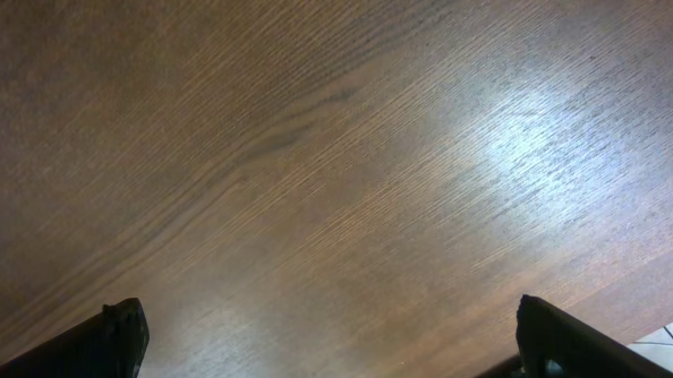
Relative to the camera, the point at (x=504, y=10) sits at a depth of 0.23 metres.
Of the point at (x=576, y=273) and the point at (x=494, y=161), the lower depth value goes to the point at (x=494, y=161).
Relative to the camera, the point at (x=171, y=22) sits at a depth of 0.22 metres.
The point at (x=483, y=277) sits 0.32 metres from the camera.
The depth at the point at (x=197, y=182) is 0.26 metres.
The z-distance from the camera to the point at (x=199, y=317) is 0.32 metres.
The Euclidean distance from the point at (x=197, y=182) to the point at (x=199, y=317) measures 0.13 metres.
